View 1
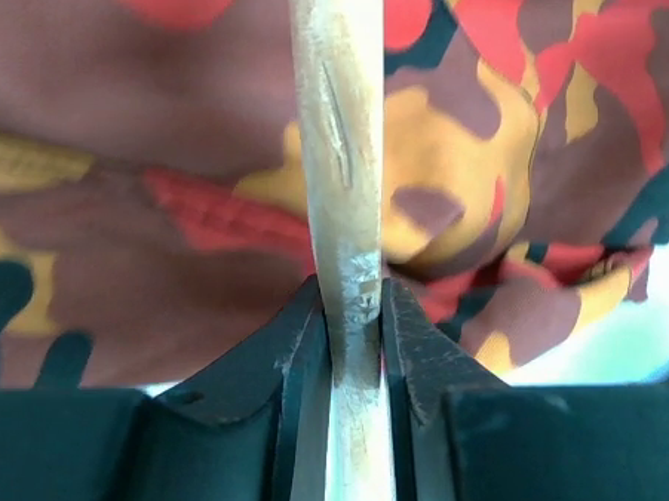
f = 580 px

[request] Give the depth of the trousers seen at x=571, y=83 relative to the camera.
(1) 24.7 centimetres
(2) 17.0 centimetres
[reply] (1)
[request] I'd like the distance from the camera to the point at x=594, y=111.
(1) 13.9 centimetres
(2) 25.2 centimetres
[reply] (2)
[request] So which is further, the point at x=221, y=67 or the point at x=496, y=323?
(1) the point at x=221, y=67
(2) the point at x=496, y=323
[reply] (2)
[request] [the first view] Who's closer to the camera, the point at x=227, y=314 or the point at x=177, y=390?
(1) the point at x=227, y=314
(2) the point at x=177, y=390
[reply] (2)
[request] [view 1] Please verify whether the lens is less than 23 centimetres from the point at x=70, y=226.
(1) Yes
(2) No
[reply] (1)
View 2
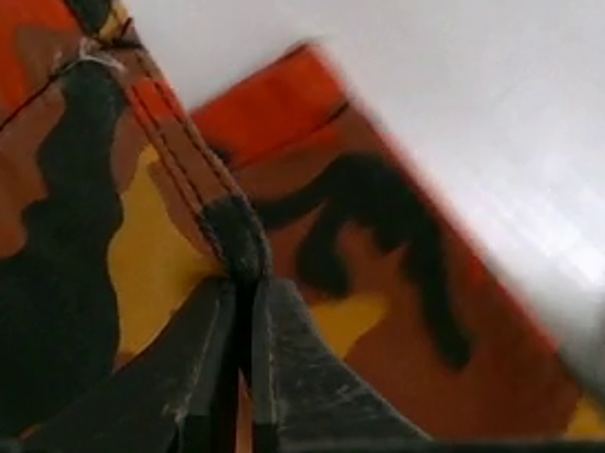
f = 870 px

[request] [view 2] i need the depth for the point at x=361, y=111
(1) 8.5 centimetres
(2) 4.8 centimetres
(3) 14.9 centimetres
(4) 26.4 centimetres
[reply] (4)
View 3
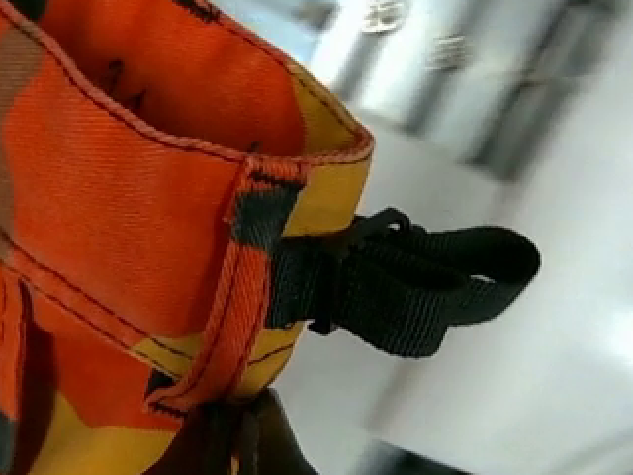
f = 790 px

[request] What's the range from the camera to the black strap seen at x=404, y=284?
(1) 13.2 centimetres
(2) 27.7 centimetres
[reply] (1)
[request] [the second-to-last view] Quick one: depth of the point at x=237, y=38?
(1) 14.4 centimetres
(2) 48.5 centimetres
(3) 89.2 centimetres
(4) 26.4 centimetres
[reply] (4)
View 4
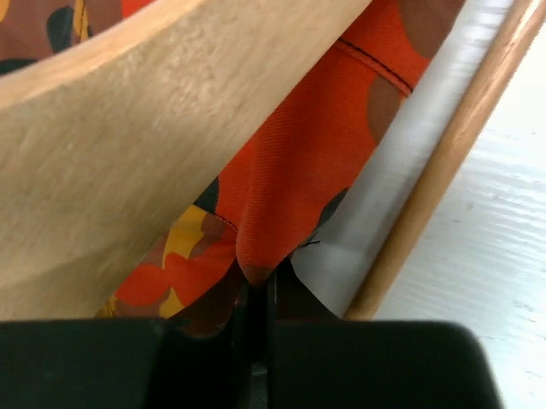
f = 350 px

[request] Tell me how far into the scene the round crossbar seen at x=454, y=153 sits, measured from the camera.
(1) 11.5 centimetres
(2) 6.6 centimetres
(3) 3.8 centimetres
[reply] (1)
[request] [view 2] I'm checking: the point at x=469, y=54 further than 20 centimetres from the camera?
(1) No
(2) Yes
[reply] (2)
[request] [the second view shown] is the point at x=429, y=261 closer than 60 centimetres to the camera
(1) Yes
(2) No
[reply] (1)
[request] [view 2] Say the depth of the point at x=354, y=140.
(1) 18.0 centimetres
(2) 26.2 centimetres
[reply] (2)
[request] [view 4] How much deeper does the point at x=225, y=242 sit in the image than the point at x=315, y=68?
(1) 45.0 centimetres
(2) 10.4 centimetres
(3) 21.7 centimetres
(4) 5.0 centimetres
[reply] (4)
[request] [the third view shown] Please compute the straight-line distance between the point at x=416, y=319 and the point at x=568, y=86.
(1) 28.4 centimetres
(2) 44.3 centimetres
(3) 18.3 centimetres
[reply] (3)
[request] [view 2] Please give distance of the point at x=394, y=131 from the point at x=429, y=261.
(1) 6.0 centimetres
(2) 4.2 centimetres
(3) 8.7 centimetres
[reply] (2)
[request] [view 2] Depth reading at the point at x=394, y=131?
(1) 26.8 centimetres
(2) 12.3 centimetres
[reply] (1)
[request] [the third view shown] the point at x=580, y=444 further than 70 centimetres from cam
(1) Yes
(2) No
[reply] (2)
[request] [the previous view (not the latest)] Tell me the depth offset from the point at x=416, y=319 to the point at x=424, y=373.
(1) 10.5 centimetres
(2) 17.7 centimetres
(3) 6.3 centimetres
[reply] (2)
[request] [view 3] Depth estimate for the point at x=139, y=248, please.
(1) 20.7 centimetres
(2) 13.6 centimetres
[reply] (2)
